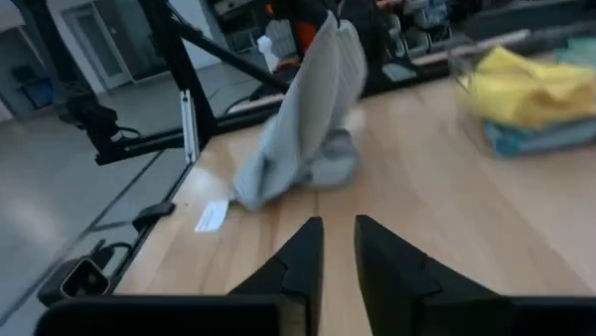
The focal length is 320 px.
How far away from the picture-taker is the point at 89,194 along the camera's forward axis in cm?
284.8

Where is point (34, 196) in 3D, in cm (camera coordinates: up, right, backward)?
(-27.9, -258.5, -318.2)

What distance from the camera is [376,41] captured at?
23.49 inches

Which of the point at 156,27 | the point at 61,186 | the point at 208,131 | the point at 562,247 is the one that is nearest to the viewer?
the point at 562,247

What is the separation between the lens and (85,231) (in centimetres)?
227.8

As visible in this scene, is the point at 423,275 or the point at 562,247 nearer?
the point at 423,275

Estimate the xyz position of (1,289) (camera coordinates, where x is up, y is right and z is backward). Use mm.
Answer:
(-729, -1774, -1942)

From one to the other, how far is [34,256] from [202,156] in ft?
7.580

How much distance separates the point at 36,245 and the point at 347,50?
2.874 meters

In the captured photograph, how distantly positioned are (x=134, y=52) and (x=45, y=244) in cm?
398.5

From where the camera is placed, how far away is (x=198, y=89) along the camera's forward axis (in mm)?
656

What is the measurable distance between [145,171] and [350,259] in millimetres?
3055

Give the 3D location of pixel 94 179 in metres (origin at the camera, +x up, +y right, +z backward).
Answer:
(-0.113, -1.981, -3.163)

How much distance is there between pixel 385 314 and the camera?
0.243 feet

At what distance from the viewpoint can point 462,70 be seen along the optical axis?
0.431 meters

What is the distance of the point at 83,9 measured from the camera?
16.292 feet

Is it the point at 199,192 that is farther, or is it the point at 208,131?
the point at 208,131

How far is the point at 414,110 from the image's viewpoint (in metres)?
0.537

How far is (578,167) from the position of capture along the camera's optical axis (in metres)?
0.314

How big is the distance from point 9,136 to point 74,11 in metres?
2.201

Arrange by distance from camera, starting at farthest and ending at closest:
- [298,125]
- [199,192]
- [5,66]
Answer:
[5,66], [199,192], [298,125]

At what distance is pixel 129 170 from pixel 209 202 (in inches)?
119.69

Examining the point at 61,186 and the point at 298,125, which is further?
the point at 61,186
